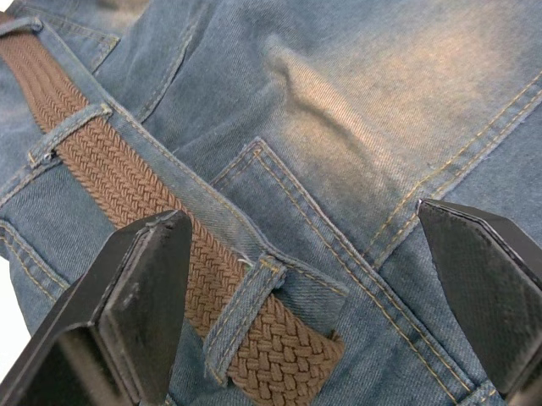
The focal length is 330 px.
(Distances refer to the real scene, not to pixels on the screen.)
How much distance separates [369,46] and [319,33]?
0.091 ft

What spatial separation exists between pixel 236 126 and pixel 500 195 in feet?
0.386

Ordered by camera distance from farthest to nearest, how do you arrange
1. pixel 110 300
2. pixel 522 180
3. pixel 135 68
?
1. pixel 135 68
2. pixel 522 180
3. pixel 110 300

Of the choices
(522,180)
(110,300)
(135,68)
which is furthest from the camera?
(135,68)

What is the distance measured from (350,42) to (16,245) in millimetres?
189

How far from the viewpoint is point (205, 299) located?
0.113 metres

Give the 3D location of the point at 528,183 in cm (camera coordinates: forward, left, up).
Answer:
(13.3, -10.6, 0.7)

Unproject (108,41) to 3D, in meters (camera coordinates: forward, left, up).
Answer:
(0.205, 0.100, 0.099)

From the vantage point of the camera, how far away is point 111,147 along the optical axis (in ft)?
0.484

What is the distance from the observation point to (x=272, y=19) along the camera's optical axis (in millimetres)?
176

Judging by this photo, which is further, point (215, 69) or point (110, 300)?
point (215, 69)

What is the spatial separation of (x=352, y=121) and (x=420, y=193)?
0.140 feet

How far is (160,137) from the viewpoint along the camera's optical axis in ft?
0.555

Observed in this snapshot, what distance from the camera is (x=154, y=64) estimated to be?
187 millimetres

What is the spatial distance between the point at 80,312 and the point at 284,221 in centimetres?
9.4

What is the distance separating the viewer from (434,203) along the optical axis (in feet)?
0.311

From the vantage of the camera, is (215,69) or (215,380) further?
(215,69)

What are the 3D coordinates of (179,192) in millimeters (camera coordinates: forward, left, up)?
(139, 38, 3)

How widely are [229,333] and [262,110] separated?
0.105 meters

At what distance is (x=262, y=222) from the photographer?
144 millimetres

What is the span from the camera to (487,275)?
7.1 cm

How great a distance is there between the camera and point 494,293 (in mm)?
69

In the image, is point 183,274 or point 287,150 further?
point 287,150
